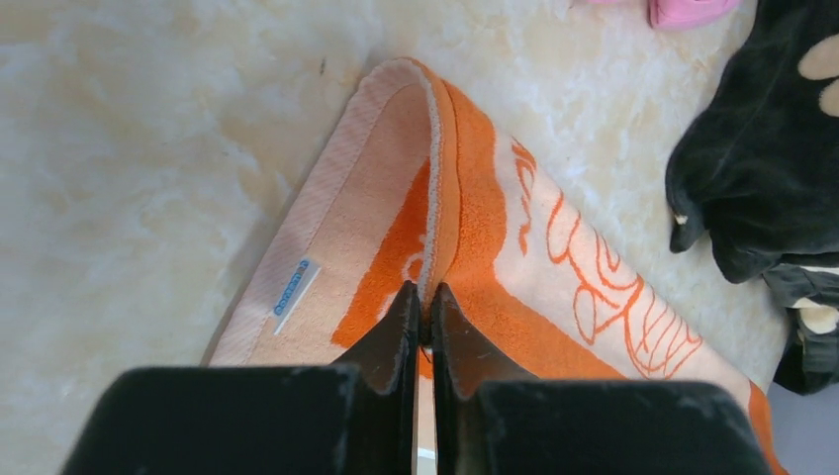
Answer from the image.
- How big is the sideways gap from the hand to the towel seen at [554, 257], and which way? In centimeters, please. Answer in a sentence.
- The left-right offset of the towel seen at [554, 257] with respect to the end effector is 9.2 cm to the right.
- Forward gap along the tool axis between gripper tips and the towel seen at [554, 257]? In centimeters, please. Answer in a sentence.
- Along the tool axis, the towel seen at [554, 257] sits beyond the tool tip by 10.6 cm.
